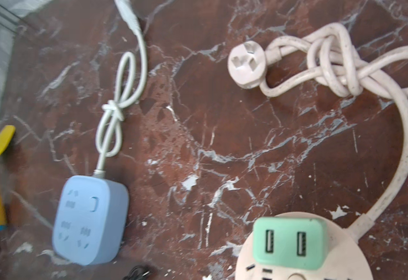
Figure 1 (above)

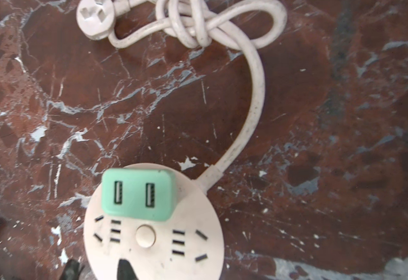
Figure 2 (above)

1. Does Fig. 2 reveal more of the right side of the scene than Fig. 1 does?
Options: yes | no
yes
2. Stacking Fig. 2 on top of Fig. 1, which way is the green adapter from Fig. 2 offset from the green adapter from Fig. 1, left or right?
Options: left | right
left
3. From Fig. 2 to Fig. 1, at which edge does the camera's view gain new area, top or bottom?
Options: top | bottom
top
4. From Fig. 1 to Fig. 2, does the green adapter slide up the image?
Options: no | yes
yes
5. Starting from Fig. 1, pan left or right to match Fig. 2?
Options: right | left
right
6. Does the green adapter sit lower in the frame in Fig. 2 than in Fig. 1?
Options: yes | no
no
